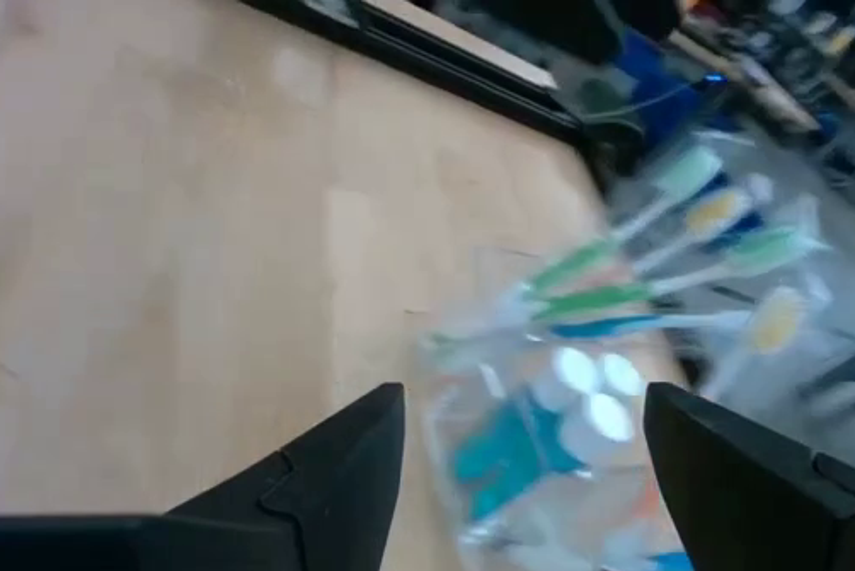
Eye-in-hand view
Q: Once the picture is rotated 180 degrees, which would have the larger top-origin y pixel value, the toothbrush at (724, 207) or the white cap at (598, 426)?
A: the toothbrush
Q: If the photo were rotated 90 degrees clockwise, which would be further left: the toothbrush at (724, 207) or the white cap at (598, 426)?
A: the white cap
